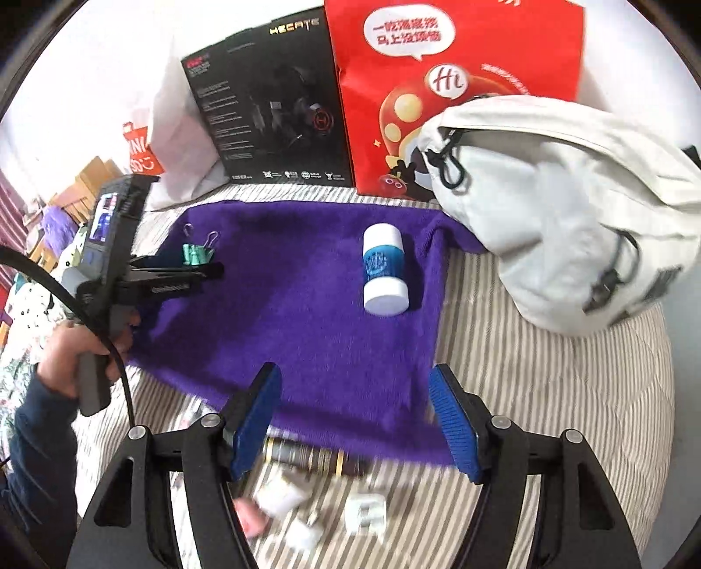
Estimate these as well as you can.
camera-to-pixel (236, 268) distance:
27.9 centimetres
pixel (290, 345) distance to camera:
22.7 centimetres
distance camera to pixel (515, 180):
15.1 centimetres
3D distance between pixel (515, 180) and pixel (236, 268):
28.0 centimetres
pixel (511, 328) distance from viewpoint:
21.4 centimetres
